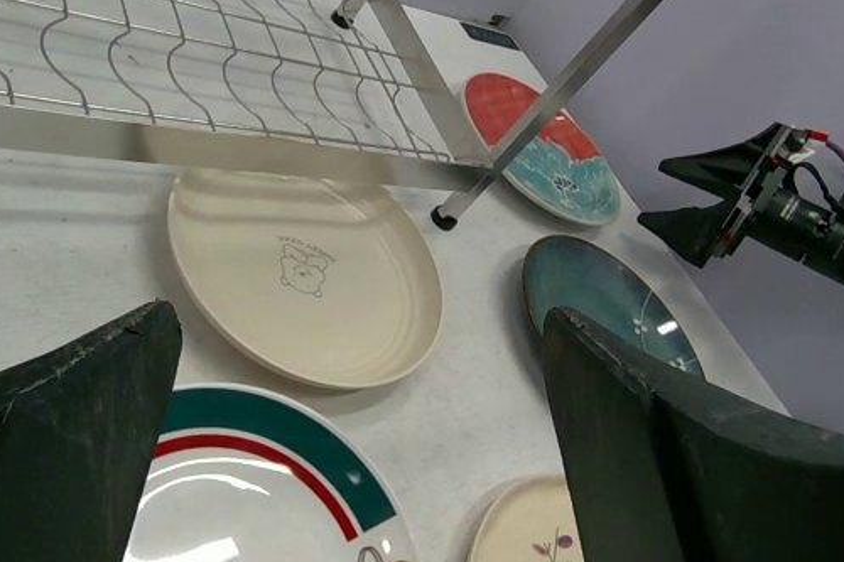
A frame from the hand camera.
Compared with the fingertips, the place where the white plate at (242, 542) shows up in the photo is lower.
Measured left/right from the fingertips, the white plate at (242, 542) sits 0.061 m left.
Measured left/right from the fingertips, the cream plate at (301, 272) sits 0.049 m left.
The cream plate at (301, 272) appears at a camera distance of 0.443 m.
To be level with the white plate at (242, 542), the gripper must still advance 0.007 m.
